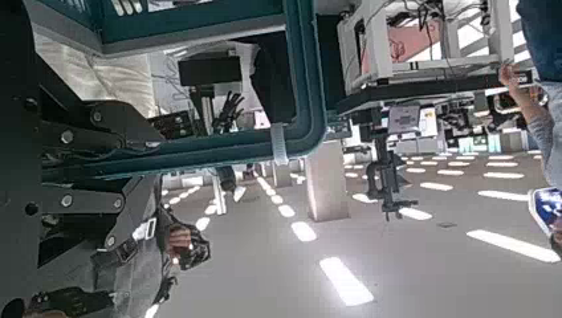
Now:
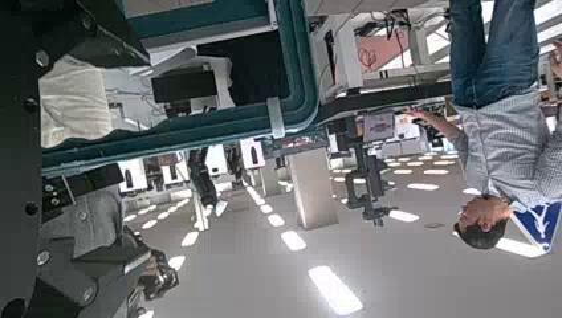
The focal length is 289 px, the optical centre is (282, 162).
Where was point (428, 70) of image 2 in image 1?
[459, 64]
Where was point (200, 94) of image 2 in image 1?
[225, 79]
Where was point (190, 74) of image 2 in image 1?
[215, 59]
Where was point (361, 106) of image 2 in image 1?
[389, 97]
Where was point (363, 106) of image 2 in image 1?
[392, 97]
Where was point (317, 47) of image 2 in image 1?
[345, 36]
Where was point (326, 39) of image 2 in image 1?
[356, 28]
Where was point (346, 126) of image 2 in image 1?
[371, 117]
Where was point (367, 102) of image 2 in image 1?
[396, 93]
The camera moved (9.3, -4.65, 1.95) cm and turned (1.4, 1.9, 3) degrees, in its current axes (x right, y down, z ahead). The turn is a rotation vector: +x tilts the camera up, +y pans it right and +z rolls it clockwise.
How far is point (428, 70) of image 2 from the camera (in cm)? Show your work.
Match in image 1: (459, 64)
Lens distortion: small
With the camera's turn undone = (459, 64) rotated by (-1.4, -1.9, -3) degrees = (440, 65)
Parallax in x = 440 − 428 = 12 px
Pixels from centre = 440 − 282 = 158 px
Depth = (focal length × move right − pixels from centre × move ahead) ÷ parallax = (289 × 9.3 − 158 × 1.95) ÷ 12 = (2687.7 − 308.1) ÷ 12 = 2379.6 ÷ 12 = 198.3 cm
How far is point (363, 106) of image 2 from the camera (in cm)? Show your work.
Match in image 1: (392, 97)
Lens distortion: small
With the camera's turn undone = (392, 97) rotated by (-1.4, -1.9, -3) degrees = (377, 100)
Parallax in x = 377 − 363 = 14 px
Pixels from centre = 377 − 282 = 95 px
Depth = (focal length × move right − pixels from centre × move ahead) ÷ parallax = (289 × 9.3 − 95 × 1.95) ÷ 14 = (2687.7 − 185.25) ÷ 14 = 2502.45 ÷ 14 = 178.7 cm
